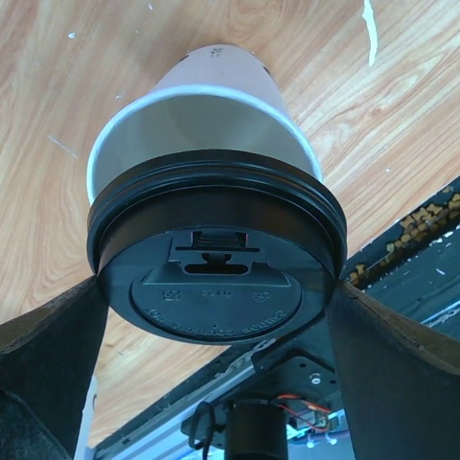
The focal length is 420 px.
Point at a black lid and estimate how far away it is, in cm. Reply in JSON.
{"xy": [217, 225], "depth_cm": 10.7}
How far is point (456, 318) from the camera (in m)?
0.340
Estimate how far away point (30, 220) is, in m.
0.310
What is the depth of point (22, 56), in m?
0.235
